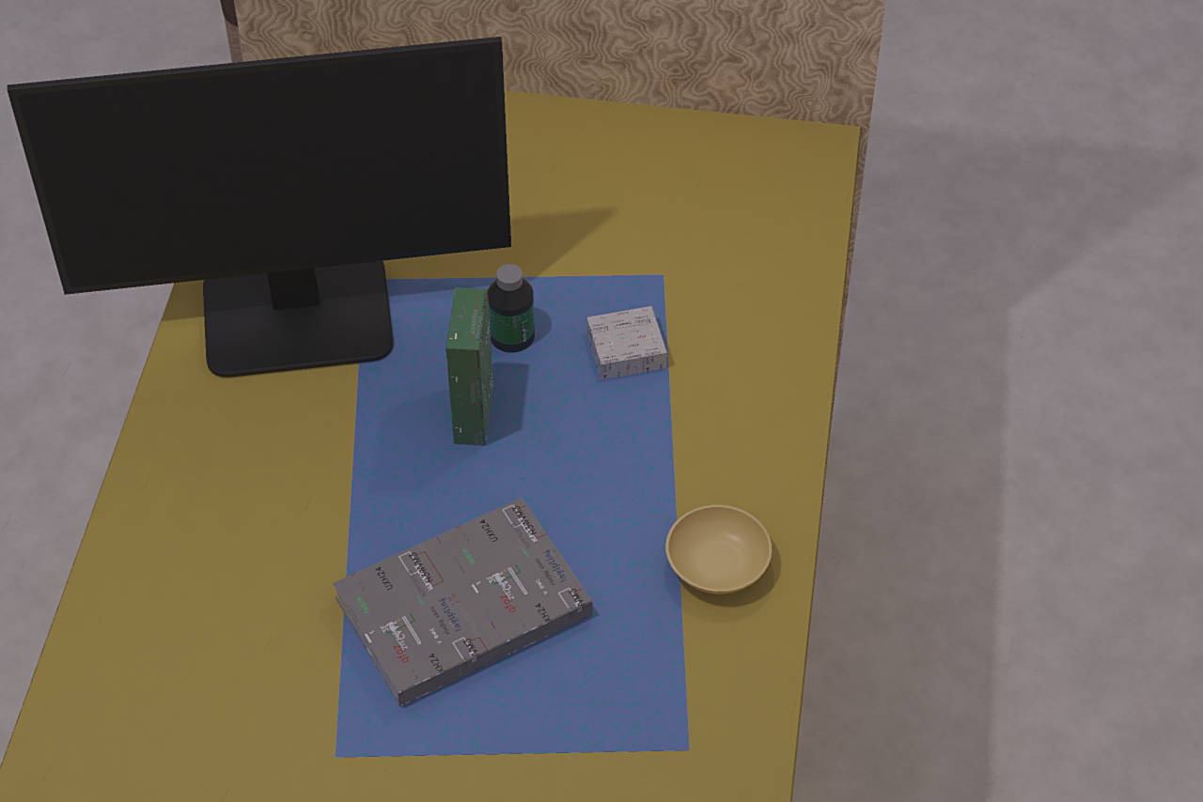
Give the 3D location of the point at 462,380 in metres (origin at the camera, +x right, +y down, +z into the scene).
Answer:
(-0.153, -0.022, 2.452)

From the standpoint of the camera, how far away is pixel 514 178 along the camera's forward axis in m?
2.81

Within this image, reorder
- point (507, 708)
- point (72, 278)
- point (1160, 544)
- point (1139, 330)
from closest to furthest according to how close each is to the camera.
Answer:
1. point (507, 708)
2. point (72, 278)
3. point (1160, 544)
4. point (1139, 330)

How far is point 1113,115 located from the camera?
150.45 inches

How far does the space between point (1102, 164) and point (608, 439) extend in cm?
152.8

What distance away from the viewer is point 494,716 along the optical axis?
7.599 feet

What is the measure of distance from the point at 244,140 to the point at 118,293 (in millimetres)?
1206

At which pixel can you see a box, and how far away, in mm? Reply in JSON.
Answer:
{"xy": [470, 365], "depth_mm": 2431}

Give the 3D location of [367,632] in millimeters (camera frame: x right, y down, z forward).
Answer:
(-247, 245, 2349)

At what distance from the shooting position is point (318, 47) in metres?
2.90

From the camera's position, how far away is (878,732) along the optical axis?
3.06 m

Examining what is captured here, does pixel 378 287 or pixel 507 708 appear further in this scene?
pixel 378 287

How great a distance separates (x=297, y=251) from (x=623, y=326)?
1.278 ft

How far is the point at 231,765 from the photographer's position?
2.28 m

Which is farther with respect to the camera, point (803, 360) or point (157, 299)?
point (157, 299)

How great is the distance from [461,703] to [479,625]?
0.09m

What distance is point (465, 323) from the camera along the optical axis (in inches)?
95.78

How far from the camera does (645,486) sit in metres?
2.50
